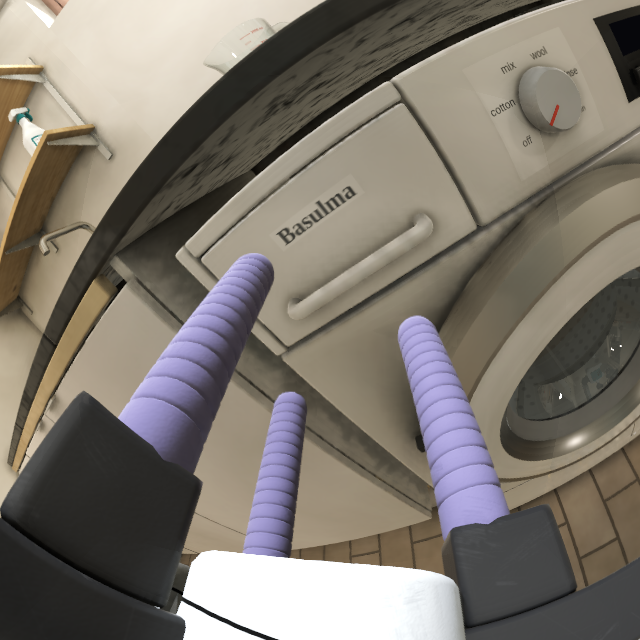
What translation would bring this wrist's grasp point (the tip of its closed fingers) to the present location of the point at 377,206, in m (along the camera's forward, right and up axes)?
(0.071, 0.041, 0.088)

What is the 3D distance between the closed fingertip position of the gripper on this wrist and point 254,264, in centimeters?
4.9

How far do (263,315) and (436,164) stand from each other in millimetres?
184

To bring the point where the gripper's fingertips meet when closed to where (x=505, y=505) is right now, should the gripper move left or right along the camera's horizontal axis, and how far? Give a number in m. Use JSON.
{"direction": "right", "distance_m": 0.042}

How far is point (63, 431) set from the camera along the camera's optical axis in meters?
0.030

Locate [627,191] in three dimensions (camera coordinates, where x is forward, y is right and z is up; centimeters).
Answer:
(14.9, 24.6, 10.3)

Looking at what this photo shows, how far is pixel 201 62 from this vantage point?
1.959ft

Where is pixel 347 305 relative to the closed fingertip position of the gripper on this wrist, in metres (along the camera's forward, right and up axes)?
(0.118, 0.022, 0.019)

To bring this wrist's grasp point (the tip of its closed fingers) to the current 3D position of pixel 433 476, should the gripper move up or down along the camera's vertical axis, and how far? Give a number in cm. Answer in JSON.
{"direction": "down", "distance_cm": 3.3}

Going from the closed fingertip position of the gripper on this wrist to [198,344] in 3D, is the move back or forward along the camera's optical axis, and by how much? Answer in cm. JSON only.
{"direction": "back", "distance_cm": 7.7}

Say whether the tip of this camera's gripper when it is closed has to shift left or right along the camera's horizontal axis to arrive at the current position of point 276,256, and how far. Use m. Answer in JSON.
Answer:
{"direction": "left", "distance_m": 0.034}

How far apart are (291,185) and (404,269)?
4.24 inches

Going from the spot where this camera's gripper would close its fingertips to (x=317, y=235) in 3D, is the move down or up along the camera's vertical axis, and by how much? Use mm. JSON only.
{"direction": "up", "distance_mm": 69}

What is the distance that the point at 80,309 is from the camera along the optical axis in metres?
0.278

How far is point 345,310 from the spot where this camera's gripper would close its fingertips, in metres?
0.124

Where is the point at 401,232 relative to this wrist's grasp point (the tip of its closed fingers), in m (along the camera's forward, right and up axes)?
(0.082, 0.060, 0.072)

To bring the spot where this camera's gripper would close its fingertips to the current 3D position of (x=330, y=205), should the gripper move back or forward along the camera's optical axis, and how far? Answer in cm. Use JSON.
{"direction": "forward", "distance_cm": 7.2}

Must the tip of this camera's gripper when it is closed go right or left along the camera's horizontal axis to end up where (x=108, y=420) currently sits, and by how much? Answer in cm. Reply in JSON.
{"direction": "left", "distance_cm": 3.1}

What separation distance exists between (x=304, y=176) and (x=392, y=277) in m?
0.104

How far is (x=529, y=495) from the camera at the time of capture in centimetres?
52.1
